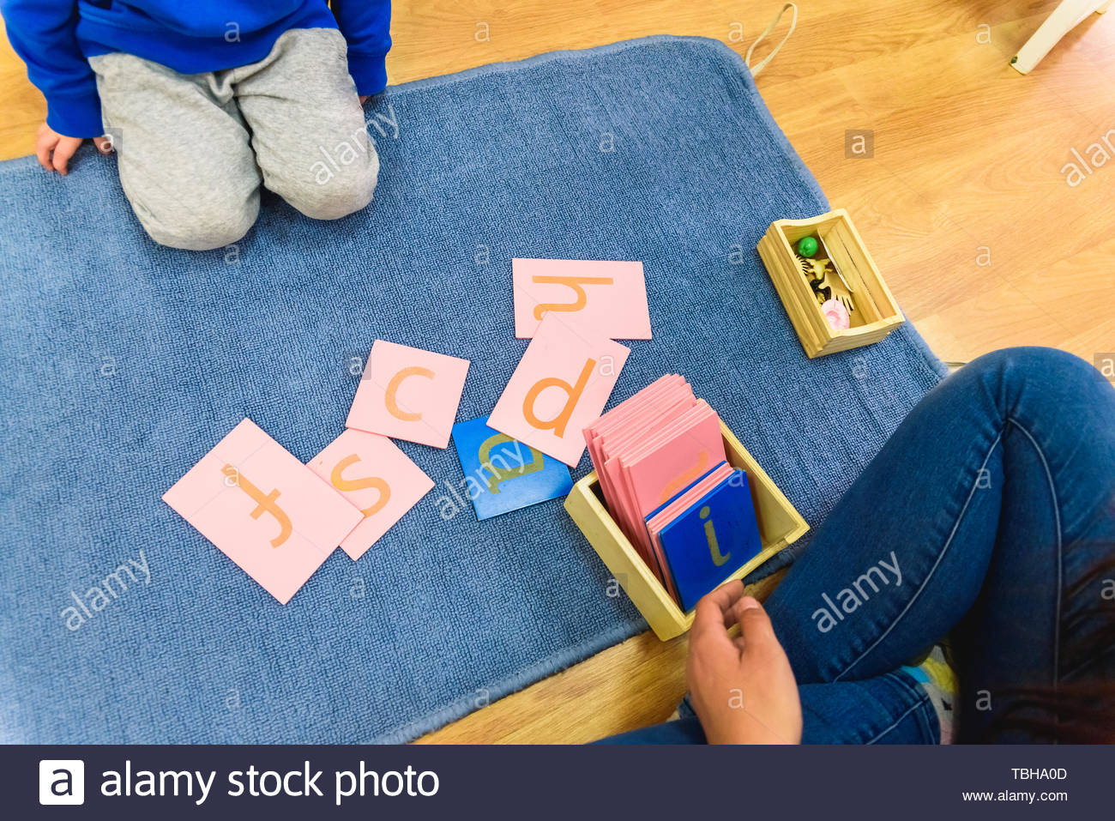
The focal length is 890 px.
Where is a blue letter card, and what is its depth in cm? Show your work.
Location: (712, 539)
Edge pixels: (681, 608), (746, 474)
Size in pixels = √((746 − 681)² + (608 − 474)²) = 149 px
Real size ≈ 12.9 cm
Distance = focal length × real size ÷ size in pixels = 890 × 12.9 ÷ 149 = 77.1 cm
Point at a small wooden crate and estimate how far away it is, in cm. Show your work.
Location: (636, 569)
Edge pixels: (601, 558), (792, 509)
Size in pixels = √((792 − 601)² + (558 − 509)²) = 197 px
Real size ≈ 17.3 cm
Distance = focal length × real size ÷ size in pixels = 890 × 17.3 ÷ 197 = 78.2 cm
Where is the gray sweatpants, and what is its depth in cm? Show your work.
Location: (238, 138)
Edge pixels: (116, 149), (366, 129)
Size in pixels = √((366 − 116)² + (149 − 129)²) = 251 px
Real size ≈ 23.4 cm
Distance = focal length × real size ÷ size in pixels = 890 × 23.4 ÷ 251 = 83.0 cm
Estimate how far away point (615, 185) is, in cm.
96.4
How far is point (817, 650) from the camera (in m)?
0.69
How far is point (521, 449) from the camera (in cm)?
83.1
